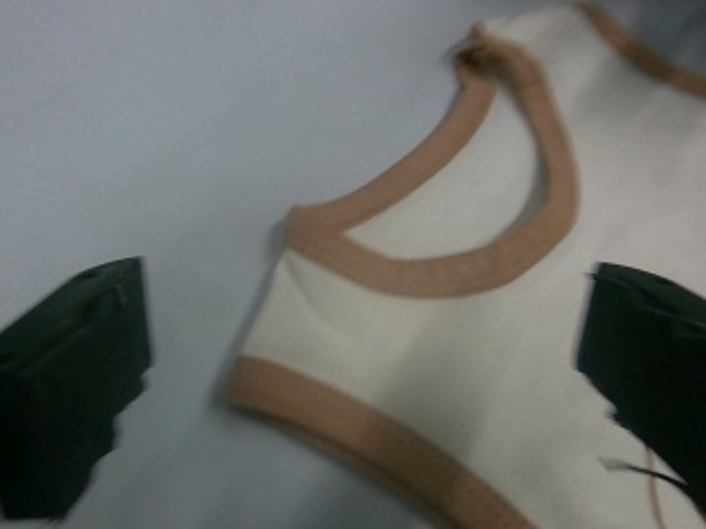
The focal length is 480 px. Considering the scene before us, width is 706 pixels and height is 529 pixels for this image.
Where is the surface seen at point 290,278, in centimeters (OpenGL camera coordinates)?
(-1.8, -0.4, -13.7)

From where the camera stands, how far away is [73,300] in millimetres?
70

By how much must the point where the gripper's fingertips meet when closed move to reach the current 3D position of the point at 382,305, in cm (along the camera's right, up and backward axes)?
(0.7, -0.4, -2.3)

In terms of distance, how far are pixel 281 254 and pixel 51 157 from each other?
82mm

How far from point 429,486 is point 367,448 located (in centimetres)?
1.7

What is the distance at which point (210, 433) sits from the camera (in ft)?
0.375

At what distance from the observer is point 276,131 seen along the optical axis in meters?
0.164

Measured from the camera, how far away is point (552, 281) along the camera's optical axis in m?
0.149

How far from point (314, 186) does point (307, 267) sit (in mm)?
30

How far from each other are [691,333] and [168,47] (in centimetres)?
18.5

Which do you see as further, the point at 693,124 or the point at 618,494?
the point at 693,124

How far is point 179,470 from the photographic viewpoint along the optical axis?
0.359 ft

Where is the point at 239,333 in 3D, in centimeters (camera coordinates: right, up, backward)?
(-3.1, -1.9, -12.7)

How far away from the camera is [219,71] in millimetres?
175

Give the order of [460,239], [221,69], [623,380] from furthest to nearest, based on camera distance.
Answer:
[221,69] → [460,239] → [623,380]

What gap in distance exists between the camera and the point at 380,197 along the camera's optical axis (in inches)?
6.13

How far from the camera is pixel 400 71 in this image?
0.614 ft

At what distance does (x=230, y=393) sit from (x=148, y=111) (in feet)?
0.346

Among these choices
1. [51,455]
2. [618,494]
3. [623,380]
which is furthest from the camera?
[618,494]

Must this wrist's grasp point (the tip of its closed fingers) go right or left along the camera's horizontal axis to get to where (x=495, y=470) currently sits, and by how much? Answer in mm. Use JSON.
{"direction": "right", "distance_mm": 33}

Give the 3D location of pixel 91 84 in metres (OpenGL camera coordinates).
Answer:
(-0.094, 0.064, -0.164)

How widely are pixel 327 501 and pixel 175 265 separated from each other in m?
0.075

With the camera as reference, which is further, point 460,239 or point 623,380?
point 460,239

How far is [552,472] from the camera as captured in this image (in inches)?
4.77

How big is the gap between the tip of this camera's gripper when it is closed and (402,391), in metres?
0.030

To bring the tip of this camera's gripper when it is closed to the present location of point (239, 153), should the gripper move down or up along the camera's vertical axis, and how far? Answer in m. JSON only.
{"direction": "up", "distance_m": 0.045}
